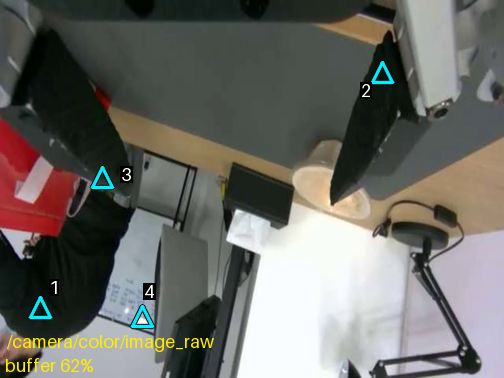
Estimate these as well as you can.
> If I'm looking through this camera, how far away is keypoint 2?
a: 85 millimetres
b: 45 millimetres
a
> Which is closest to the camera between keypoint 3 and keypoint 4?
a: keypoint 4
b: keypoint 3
b
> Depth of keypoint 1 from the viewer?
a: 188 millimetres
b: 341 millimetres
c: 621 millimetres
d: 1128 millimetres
d
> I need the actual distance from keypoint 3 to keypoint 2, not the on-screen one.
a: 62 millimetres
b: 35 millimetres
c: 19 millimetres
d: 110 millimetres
d
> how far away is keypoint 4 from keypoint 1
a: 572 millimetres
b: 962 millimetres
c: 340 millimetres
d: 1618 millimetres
d
